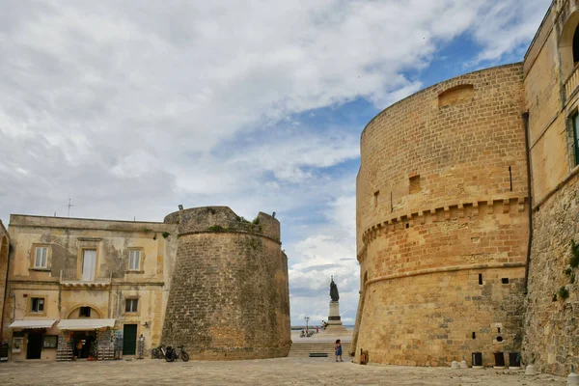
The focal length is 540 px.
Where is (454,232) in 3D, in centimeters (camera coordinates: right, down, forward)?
(477, 113, 1559)

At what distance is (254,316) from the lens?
24562 mm

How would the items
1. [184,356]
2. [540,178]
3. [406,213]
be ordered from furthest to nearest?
[184,356], [406,213], [540,178]

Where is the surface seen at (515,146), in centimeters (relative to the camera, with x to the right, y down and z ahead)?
(637, -132, 1522)

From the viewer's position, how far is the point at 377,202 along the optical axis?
61.2ft

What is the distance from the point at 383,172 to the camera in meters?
18.5

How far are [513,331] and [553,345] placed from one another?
253 centimetres

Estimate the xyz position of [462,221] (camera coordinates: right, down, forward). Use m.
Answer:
(4.96, 0.82, 15.50)

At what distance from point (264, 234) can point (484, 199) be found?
44.2 ft

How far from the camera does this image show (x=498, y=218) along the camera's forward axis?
15.0 m

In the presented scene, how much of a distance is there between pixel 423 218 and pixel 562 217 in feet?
15.0

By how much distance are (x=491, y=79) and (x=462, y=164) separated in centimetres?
265

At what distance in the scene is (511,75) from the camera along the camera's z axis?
15.7 meters

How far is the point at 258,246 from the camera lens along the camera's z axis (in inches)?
1025

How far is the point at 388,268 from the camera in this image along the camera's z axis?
17.5m

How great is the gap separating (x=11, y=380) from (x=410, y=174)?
12.8m

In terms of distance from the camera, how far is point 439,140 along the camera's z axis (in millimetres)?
16469

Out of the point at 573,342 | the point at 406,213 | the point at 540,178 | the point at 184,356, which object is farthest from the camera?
the point at 184,356

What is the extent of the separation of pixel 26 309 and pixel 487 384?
20.0m

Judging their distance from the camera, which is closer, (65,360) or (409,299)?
(409,299)

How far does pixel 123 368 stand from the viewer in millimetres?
18609

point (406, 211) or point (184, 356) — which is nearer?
point (406, 211)

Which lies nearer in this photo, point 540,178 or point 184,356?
point 540,178
